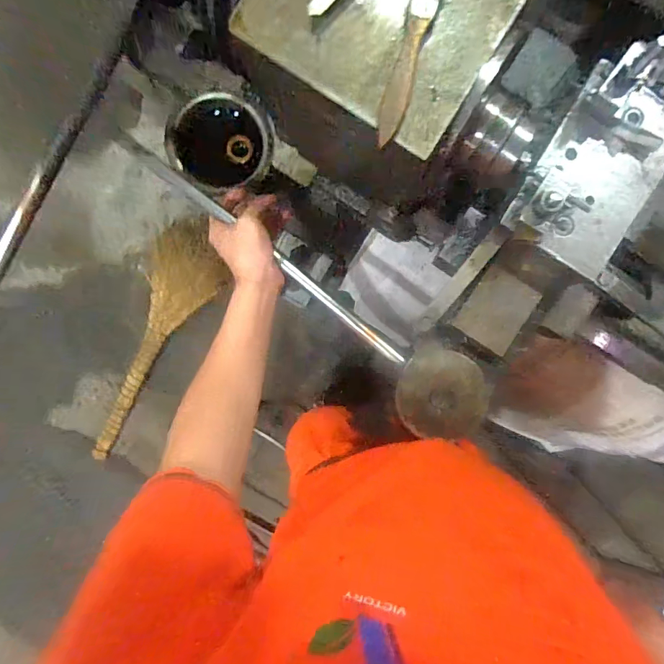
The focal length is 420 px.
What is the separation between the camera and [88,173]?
136.6 cm

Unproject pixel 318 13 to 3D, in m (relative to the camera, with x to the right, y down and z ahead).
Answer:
(-0.007, -0.223, 0.319)

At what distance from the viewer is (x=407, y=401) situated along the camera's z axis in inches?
17.79

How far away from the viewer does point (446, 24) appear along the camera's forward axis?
31.5 cm

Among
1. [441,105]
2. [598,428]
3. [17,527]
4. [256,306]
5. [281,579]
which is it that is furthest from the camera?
[17,527]

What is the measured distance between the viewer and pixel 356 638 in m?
0.189

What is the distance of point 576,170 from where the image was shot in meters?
0.402

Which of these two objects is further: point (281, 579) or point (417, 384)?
point (417, 384)

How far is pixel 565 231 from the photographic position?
15.92 inches

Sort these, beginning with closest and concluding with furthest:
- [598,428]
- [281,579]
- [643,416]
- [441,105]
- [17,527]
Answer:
[281,579] < [441,105] < [643,416] < [598,428] < [17,527]

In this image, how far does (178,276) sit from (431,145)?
1185mm

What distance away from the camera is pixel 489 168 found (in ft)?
1.206

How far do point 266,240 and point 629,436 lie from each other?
59.1 cm

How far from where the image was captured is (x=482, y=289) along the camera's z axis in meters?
0.447

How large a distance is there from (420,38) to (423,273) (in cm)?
31.0

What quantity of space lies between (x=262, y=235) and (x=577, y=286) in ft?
1.146

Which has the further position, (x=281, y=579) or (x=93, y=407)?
(x=93, y=407)

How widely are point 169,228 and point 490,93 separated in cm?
116.9

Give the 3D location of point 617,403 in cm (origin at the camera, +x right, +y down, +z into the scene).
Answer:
(42.1, 10.6, 57.2)

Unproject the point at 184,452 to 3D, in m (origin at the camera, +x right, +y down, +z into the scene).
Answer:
(-0.122, 0.103, 0.365)

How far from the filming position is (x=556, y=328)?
472mm

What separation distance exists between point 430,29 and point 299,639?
38.9 centimetres

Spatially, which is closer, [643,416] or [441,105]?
[441,105]
